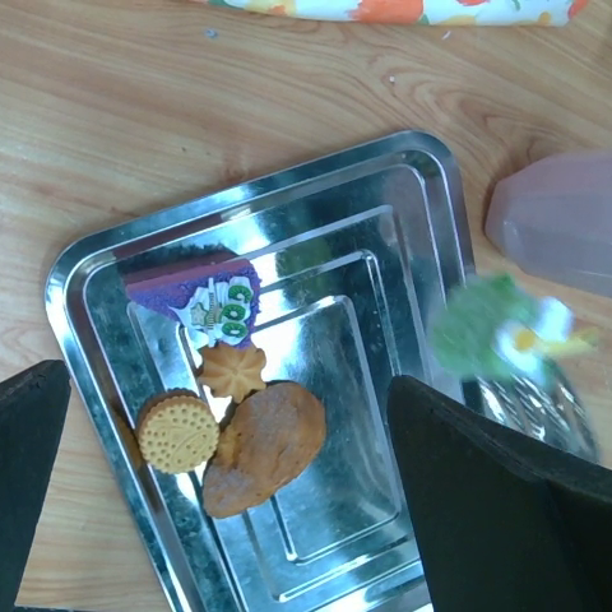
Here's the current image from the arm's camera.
**Question:** Does the brown pastry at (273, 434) come in wider than 10 cm? (Y/N)
**Answer:** N

**Question:** Does the round cookie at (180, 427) measure less than 7 cm in width? (Y/N)
**Answer:** Y

**Question:** Compared with the tray at (344, 226), which side is the round cookie on in the image, left or right?
**Answer:** Left

**Question:** In the wrist camera image, does the round cookie need to be moved right or left to be at the brown pastry?
**Answer:** Right

**Question:** The tray at (344, 226) stays put; if you carried the purple cake slice there, would you move it right or left across the image?
**Answer:** Right

**Question:** For the purple cake slice to reach the round cookie, which vertical direction in the image does it need to move?
**Answer:** Down

